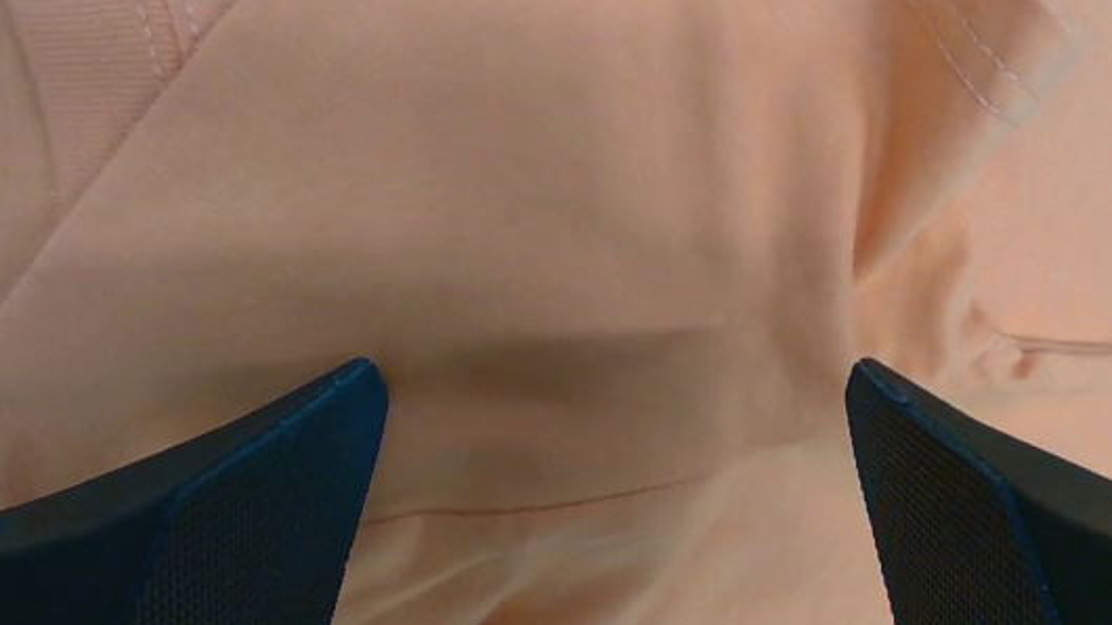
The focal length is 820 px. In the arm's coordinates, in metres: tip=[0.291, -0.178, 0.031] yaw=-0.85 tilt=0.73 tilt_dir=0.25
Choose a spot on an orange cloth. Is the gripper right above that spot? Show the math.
Orange cloth: at (599, 97)
Where the gripper would land: (588, 360)
Gap right in the picture ≈ 0.004 m
Gap up in the picture ≈ 0.050 m
Picture right, in the arm's axes = (cos(yaw), sin(yaw)) = (cos(-0.85), sin(-0.85)) = (0.660, -0.751)
Picture up, in the arm's axes = (-sin(yaw), cos(yaw)) = (0.751, 0.660)
Move = gap right × picture right + gap up × picture up = 0.004 × (0.660, -0.751) + 0.050 × (0.751, 0.660) = (0.040, 0.030) m
Target = tip + move = (0.291, -0.178) + (0.040, 0.030) = (0.331, -0.148) m
Distance to move = √(0.040² + 0.030²) = 0.050 m
Lined up (within 0.02 m)? 0.050 ≥ 0.02, so no
